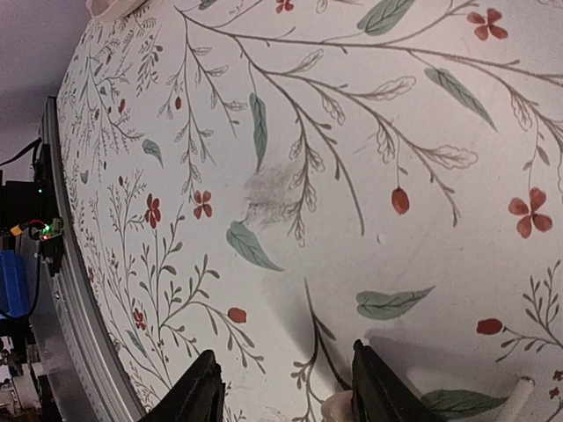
<question>Give me the depth of the surface at (505, 310).
Options: 69 mm | 102 mm</question>
<answer>69 mm</answer>
<question>Which object, the surface at (186, 329) or the surface at (77, 164), has more distance to the camera?
Options: the surface at (186, 329) | the surface at (77, 164)</question>
<answer>the surface at (77, 164)</answer>
<question>Quick one: the surface at (228, 270) or the surface at (479, 378), which is farther out from the camera?
Options: the surface at (479, 378) | the surface at (228, 270)</question>
<answer>the surface at (228, 270)</answer>
<question>How far into the scene is the surface at (423, 390), counting from the camera?
Options: 81 mm | 155 mm</question>
<answer>81 mm</answer>
